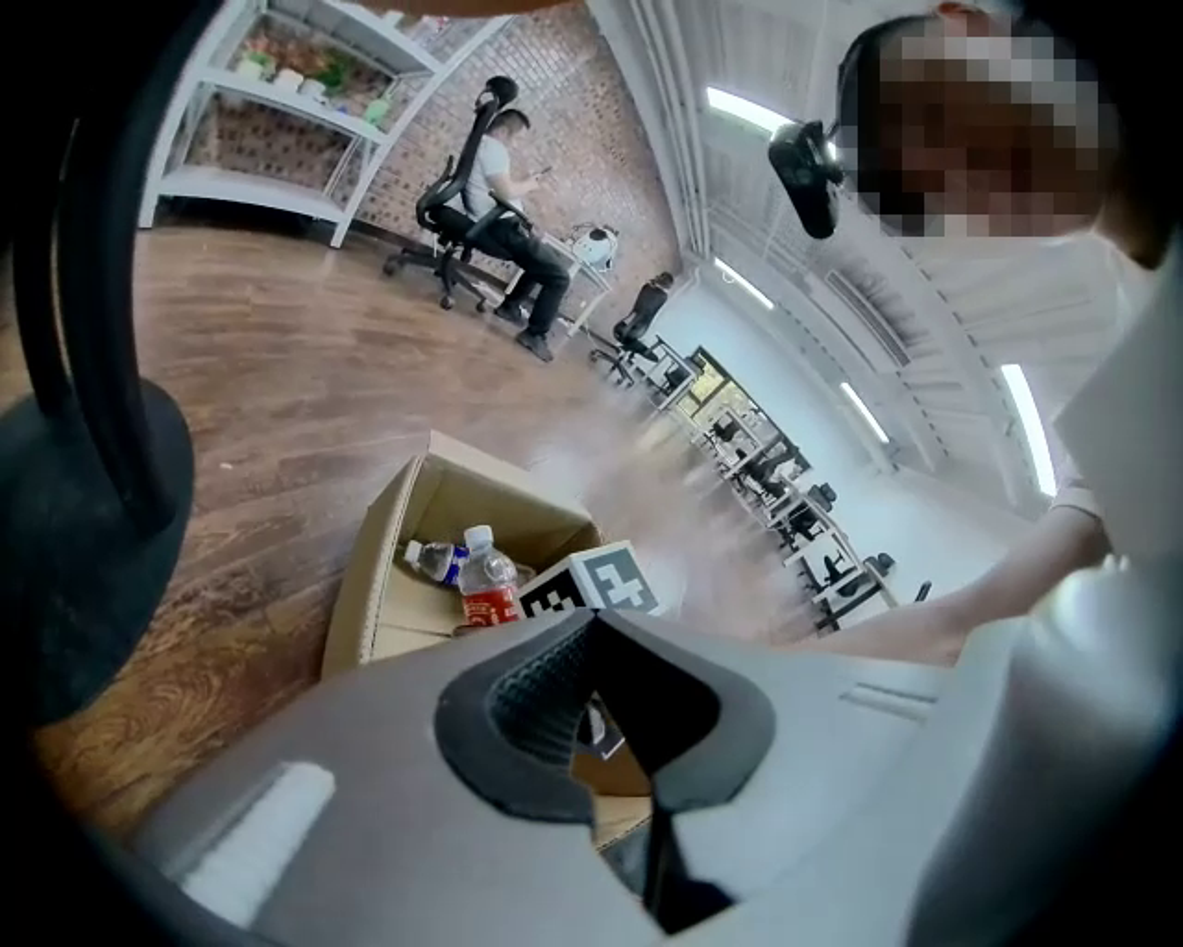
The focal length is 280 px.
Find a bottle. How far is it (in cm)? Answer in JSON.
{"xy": [487, 583], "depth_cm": 26.0}
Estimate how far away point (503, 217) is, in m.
1.090
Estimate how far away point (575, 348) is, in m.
2.864
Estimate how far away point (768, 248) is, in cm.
267.6
